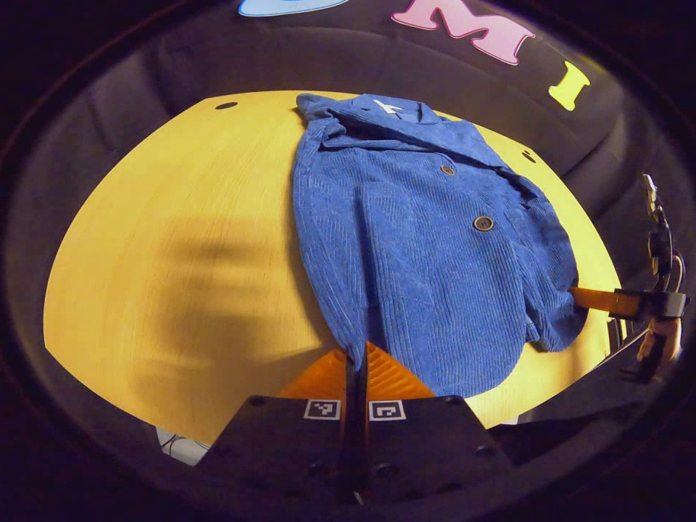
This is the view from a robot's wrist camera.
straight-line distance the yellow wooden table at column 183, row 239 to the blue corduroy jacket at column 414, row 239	0.23 m
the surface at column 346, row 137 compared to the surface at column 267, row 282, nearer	the surface at column 267, row 282
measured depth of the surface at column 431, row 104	0.48 m
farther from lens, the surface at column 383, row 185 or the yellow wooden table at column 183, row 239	the surface at column 383, row 185
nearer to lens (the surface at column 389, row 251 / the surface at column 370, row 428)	the surface at column 370, row 428
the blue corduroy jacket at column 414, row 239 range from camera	0.20 m
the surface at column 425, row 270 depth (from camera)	0.19 m
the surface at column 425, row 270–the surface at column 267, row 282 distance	0.13 m
